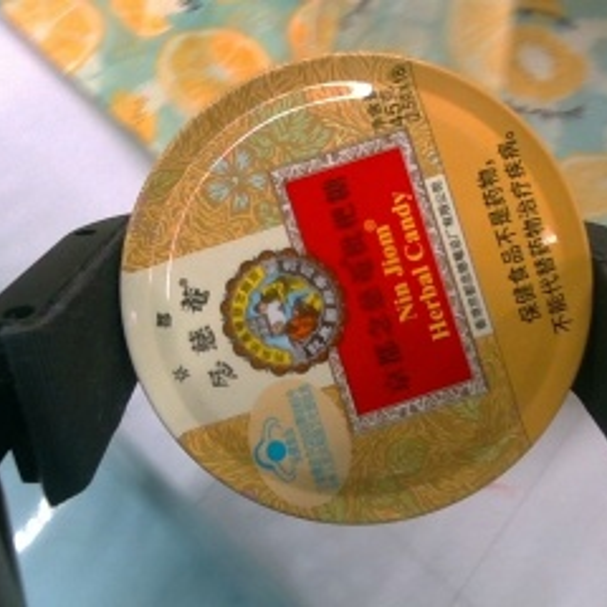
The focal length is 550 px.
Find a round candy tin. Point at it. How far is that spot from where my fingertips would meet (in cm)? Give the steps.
Where the fingertips would meet: at (332, 279), depth: about 10.8 cm
Round candy tin: at (357, 266), depth: about 7.5 cm
Ahead = object depth - fingertip depth = 7.5 - 10.8 = -3.3 cm
Right of the fingertips: about 0.2 cm
Down from the fingertips: about 0.0 cm
Straight-line distance = sqrt(ahead^2 + right^2 + down^2) = sqrt((-3.3)^2 + 0.2^2 + 0.0^2) = 3.3 cm
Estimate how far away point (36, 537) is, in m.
0.187
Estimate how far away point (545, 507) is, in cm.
21.0
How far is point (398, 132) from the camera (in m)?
0.074
